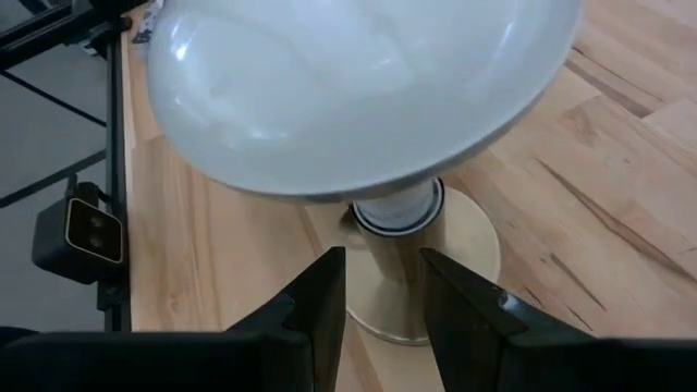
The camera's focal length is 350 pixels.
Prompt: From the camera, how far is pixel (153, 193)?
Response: It's 29.5 cm away.

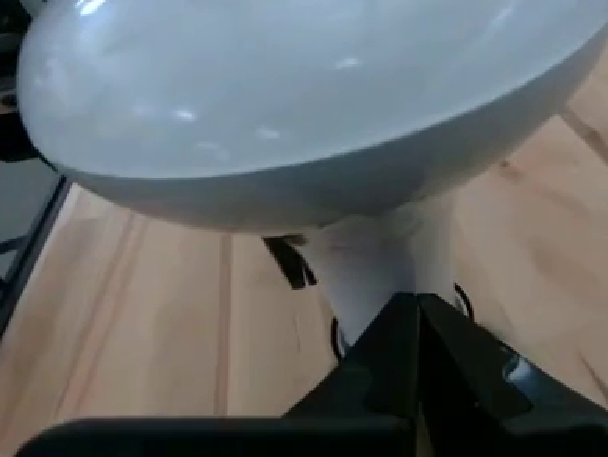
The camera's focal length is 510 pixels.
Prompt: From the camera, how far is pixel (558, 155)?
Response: It's 28.2 cm away.

